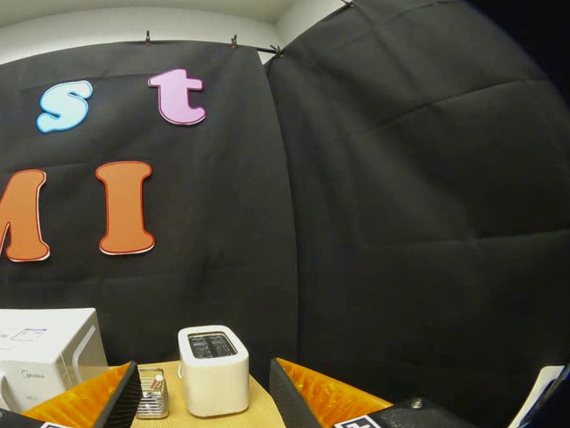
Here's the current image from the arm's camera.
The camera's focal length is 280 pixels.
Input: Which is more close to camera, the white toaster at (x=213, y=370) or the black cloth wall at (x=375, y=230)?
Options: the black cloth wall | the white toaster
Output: the white toaster
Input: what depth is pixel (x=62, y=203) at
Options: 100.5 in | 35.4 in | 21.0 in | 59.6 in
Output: 21.0 in
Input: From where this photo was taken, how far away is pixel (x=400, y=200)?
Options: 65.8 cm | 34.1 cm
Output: 65.8 cm
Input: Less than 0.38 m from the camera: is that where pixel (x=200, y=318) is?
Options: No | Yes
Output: No
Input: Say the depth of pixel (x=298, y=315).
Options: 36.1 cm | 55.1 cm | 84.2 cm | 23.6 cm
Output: 84.2 cm
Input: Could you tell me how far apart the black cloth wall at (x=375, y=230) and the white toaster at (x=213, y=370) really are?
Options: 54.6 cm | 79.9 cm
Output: 54.6 cm
